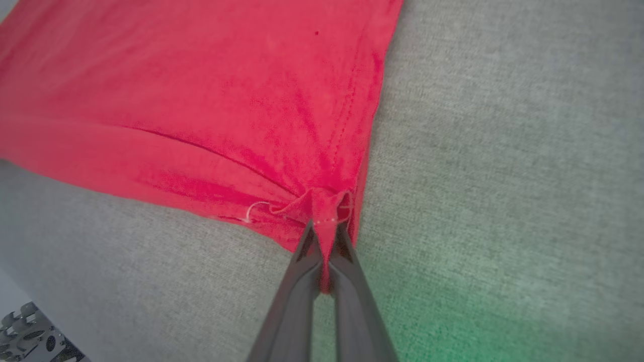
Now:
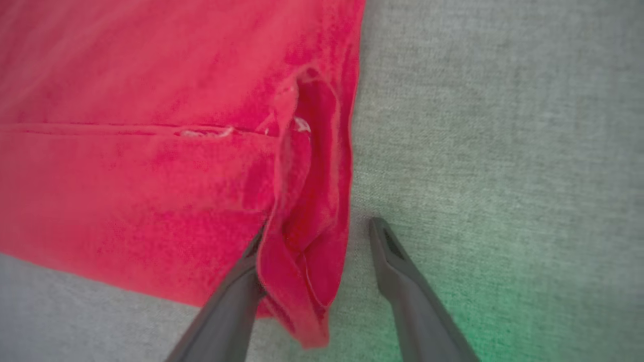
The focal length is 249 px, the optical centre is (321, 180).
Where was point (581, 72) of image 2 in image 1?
out of view
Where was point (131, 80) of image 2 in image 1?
out of view
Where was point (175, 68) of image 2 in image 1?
out of view
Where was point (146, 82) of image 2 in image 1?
out of view
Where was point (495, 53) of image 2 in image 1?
out of view
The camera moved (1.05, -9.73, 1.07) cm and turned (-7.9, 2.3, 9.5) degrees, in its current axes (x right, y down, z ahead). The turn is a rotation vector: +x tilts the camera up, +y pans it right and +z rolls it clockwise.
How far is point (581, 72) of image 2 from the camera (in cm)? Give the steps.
In image 1: out of view, so can't triangulate
Estimated depth ≈ 8.2 cm
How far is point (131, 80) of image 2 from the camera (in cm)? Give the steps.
In image 1: out of view, so can't triangulate
Estimated depth ≈ 11.4 cm
